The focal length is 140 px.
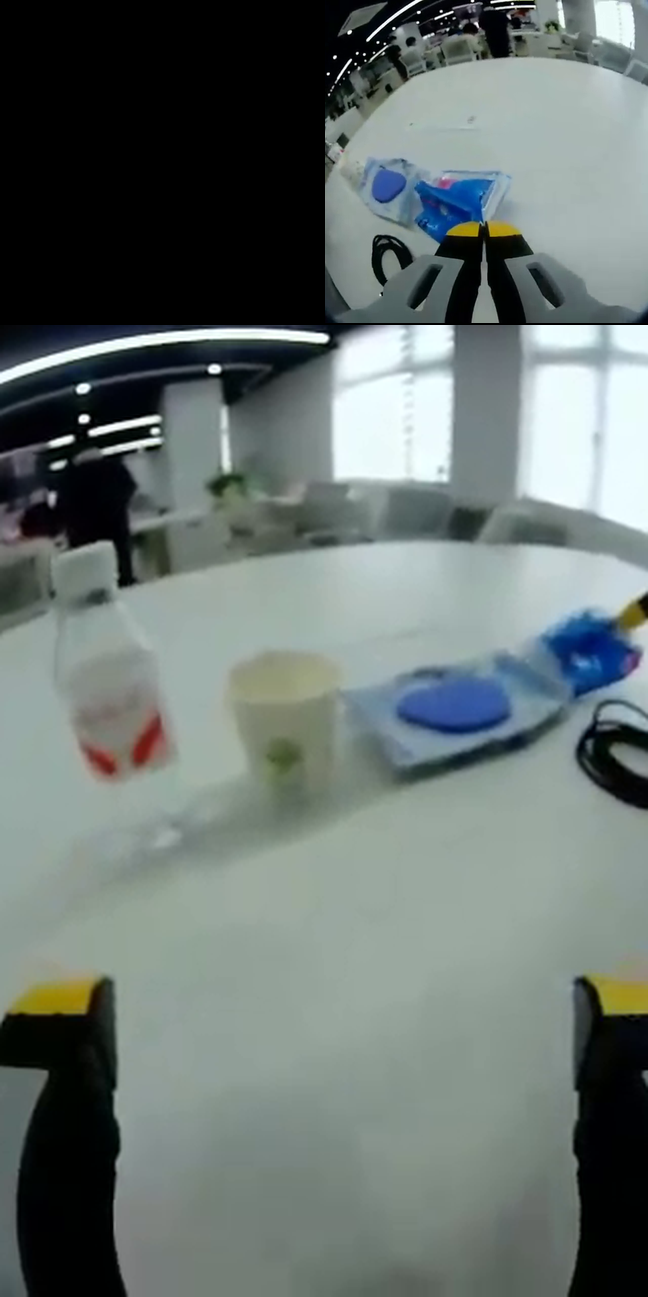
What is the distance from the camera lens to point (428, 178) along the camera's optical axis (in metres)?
0.240

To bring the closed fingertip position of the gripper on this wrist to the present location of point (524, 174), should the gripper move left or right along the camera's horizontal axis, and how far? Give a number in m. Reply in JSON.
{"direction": "right", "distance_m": 0.048}

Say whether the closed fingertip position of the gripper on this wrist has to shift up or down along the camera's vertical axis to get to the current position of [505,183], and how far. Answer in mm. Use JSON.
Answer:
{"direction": "up", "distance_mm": 30}

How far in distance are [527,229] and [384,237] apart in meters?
0.230

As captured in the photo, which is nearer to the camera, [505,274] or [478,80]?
[505,274]

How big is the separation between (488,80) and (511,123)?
27.1cm

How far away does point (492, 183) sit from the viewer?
0.448ft

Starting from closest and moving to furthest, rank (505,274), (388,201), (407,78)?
(505,274) → (388,201) → (407,78)

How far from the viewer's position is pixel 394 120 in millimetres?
425

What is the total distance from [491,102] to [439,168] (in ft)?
0.700

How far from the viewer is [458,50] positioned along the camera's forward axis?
1654 mm

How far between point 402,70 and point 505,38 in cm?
232.6

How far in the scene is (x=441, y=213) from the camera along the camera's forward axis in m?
0.152

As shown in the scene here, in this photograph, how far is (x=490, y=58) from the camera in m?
2.138

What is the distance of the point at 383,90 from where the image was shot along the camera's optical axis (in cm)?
348.8

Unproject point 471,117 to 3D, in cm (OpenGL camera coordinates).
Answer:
(-3.4, 10.3, -32.2)

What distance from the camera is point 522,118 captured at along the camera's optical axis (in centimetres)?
28.5

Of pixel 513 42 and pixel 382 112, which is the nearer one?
pixel 382 112

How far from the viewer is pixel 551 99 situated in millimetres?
313

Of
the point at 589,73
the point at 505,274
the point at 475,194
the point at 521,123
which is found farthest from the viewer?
the point at 589,73

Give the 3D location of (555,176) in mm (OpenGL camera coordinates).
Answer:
(103, -23, -196)

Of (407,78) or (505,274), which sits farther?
(407,78)

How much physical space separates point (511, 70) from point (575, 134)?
1.293 ft

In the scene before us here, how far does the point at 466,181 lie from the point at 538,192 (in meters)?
0.106

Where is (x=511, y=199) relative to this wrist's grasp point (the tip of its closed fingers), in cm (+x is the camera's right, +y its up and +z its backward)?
(2.7, 0.0, -6.1)

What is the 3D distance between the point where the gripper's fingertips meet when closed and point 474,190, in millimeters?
32

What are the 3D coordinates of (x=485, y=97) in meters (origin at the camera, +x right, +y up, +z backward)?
(-0.002, 0.179, -0.370)
